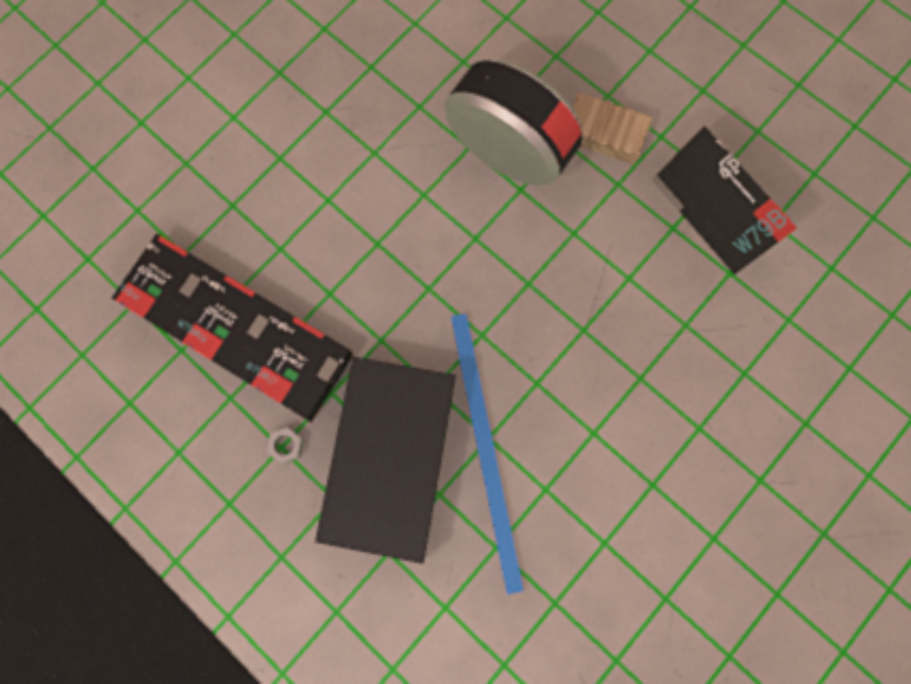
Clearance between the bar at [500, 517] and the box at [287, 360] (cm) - 6.5 cm
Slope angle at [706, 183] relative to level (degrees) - 65°
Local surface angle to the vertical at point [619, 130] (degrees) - 90°
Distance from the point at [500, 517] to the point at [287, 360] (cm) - 15.9 cm
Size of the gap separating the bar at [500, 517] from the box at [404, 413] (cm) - 0.5 cm
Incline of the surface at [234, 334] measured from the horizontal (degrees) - 0°
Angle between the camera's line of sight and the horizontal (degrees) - 80°
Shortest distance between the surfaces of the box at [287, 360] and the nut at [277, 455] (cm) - 1.0 cm
